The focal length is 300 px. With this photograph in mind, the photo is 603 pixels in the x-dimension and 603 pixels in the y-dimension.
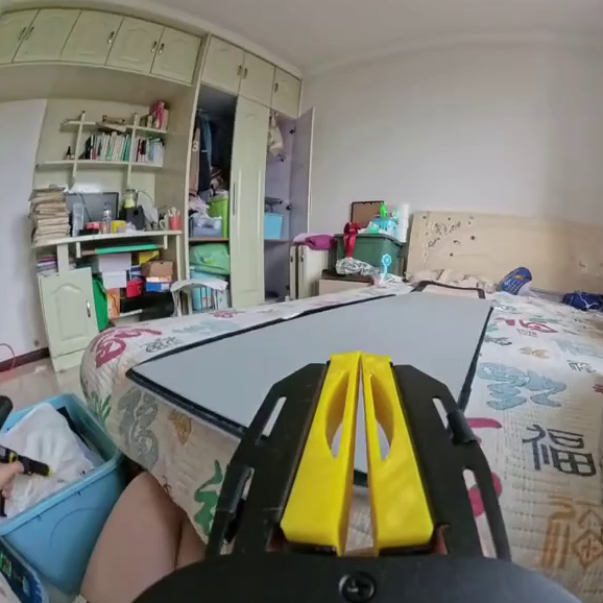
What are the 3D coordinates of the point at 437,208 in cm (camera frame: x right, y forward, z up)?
(210.9, 436.7, 158.2)

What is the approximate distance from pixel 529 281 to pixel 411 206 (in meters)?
2.245

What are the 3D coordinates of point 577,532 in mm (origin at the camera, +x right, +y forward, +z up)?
(389, 205, -316)

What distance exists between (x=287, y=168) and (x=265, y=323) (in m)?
5.599

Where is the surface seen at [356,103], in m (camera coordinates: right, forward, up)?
(0.866, 5.081, 3.856)

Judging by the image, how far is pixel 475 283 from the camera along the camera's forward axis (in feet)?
11.329

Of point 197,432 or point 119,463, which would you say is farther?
point 119,463

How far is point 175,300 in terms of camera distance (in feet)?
13.392

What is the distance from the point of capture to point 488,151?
12.406 feet

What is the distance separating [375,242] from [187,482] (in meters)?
4.207

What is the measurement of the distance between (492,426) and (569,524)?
26.0cm

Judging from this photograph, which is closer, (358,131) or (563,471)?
(563,471)

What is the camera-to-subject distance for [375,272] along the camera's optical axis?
4.011 m

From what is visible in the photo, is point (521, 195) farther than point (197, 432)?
Yes

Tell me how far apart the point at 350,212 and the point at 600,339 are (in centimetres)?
466.4

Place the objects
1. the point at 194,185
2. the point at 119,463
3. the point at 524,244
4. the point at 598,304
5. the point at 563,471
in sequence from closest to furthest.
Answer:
the point at 563,471, the point at 119,463, the point at 598,304, the point at 524,244, the point at 194,185

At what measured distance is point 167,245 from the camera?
14.895ft

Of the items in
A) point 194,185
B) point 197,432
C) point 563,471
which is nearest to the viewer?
point 563,471

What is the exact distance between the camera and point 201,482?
22.29 inches

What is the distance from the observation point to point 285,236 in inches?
246.10

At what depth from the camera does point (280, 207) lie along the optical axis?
6097 millimetres

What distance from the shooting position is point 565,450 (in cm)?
36.9

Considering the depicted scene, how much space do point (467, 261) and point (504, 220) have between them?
0.862m
